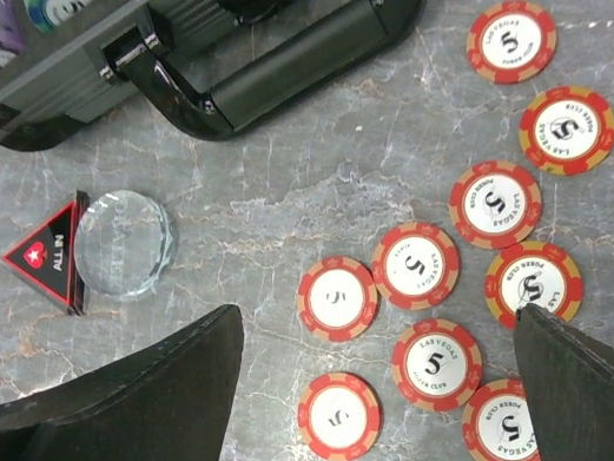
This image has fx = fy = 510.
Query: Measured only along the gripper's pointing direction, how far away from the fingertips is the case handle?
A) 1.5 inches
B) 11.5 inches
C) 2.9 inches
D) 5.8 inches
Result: D) 5.8 inches
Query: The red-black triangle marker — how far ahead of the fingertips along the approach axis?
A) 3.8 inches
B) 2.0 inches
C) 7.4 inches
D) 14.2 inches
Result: A) 3.8 inches
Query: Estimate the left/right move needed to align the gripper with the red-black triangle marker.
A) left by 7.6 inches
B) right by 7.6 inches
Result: A) left by 7.6 inches
